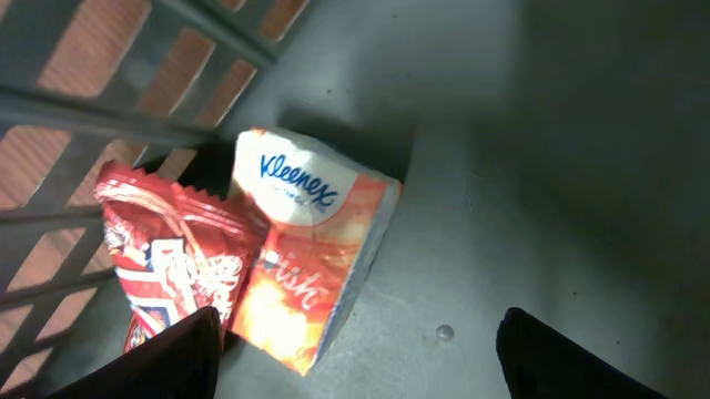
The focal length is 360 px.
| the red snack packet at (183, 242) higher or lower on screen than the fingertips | higher |
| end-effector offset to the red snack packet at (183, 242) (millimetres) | 52 left, 13 up, 21 forward |
